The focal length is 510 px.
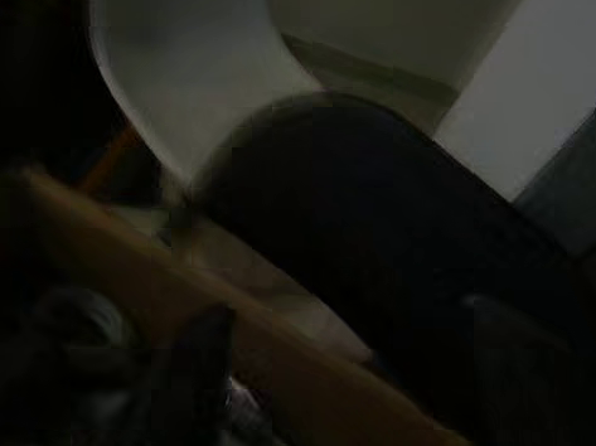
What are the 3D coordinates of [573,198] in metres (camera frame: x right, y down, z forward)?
(0.227, -0.020, 0.416)

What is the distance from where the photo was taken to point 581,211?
0.43 m

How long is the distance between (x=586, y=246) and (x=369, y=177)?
0.22m

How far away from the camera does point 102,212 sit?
1.375ft

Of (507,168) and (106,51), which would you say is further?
(106,51)

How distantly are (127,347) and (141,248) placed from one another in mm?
97

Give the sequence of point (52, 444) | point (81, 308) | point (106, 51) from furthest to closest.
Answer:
point (106, 51)
point (81, 308)
point (52, 444)

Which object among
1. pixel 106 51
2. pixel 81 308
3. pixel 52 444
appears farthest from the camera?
pixel 106 51

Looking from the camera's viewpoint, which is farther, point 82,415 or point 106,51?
point 106,51

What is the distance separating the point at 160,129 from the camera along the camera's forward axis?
75.8 centimetres

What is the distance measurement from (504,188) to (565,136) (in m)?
0.07

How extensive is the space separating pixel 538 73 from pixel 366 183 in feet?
0.54

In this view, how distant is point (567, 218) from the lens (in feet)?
1.42

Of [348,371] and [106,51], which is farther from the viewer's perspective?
[106,51]

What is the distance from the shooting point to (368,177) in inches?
17.00

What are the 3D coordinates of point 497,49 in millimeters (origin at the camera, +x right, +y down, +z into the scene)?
(181, -158, 467)

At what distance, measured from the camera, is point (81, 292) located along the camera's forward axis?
1.498ft

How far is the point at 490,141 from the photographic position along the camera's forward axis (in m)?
0.46

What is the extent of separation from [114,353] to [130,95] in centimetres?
46.2

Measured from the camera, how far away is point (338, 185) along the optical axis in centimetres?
43.9

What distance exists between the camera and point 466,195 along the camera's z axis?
410 millimetres

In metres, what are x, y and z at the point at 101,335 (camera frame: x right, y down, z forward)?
(-0.169, 0.097, 0.444)
